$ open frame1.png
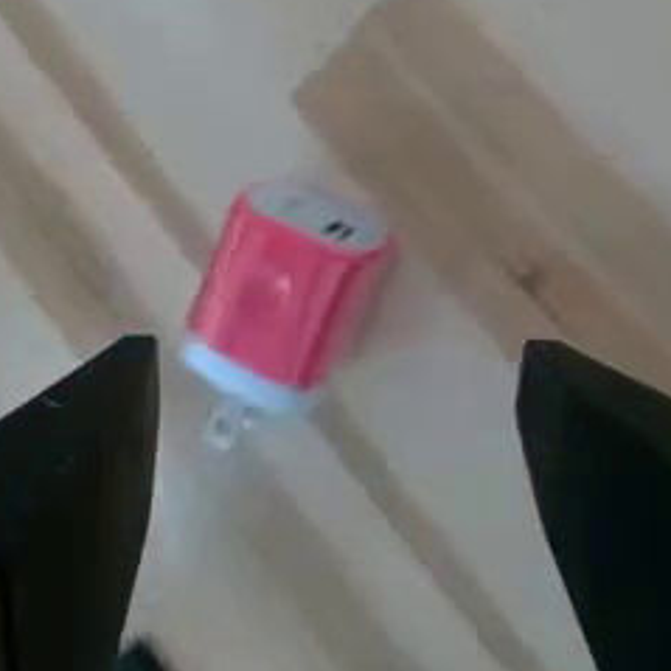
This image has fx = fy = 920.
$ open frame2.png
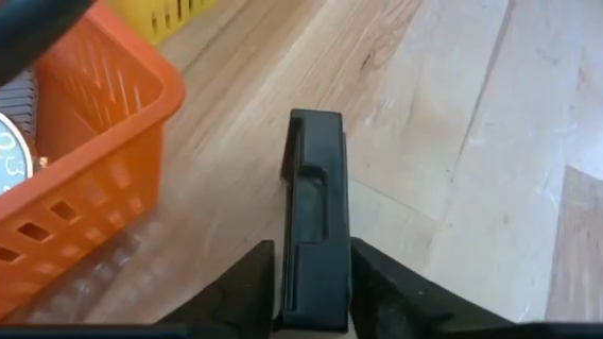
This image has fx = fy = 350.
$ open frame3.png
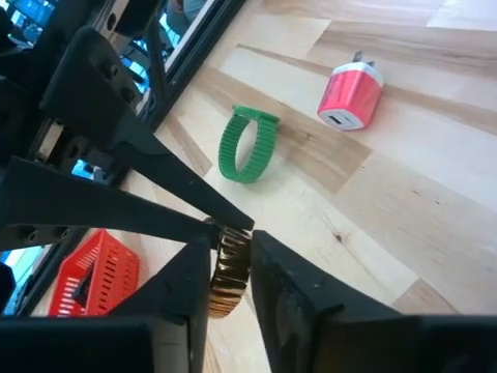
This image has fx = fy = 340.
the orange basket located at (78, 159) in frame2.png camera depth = 6.9 cm.
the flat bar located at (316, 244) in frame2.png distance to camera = 8.5 cm.
